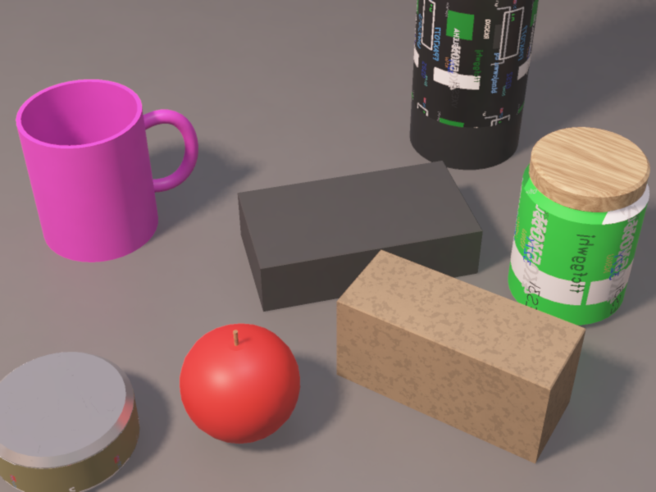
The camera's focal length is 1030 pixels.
> Give your best guess for how wide the mug at (100,177) is.
0.119 m.
> Depth-wise, which is further back, the box at (351,228) or the can at (66,423)?
The box.
> The mug at (100,177) is how far from the camera?
0.679 m.
